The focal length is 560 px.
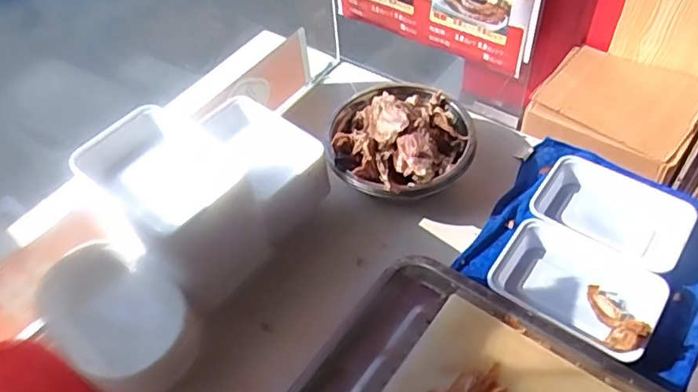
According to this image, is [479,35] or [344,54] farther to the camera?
[344,54]

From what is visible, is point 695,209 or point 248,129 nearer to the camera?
point 695,209

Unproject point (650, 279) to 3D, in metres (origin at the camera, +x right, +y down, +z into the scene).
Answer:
(0.322, 0.089, 0.598)

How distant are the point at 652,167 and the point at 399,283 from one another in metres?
0.944

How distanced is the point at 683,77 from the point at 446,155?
40.74 inches

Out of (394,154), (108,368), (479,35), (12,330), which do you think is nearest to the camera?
(108,368)

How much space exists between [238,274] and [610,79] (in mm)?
1252

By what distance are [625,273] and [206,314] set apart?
0.456m

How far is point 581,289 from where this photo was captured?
2.026 ft

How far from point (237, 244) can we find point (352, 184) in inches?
7.88

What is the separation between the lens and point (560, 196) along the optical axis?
69.8 cm

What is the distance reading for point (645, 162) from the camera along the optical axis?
1267mm

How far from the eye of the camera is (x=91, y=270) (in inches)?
24.11

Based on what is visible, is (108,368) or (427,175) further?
(427,175)

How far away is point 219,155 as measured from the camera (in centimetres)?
77.6

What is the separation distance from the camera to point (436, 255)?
82.2 centimetres

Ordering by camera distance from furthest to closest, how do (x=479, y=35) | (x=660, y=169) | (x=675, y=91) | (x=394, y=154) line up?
(x=479, y=35), (x=675, y=91), (x=660, y=169), (x=394, y=154)

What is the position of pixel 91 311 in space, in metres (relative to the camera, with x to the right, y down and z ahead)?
(-0.277, 0.124, 0.600)

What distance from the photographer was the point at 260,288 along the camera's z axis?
0.620m

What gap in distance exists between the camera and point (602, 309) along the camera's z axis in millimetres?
600

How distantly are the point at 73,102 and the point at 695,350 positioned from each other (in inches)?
28.67

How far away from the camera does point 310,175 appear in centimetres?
70.5

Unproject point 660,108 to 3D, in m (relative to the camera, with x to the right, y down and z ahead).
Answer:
(0.863, -0.243, 1.550)
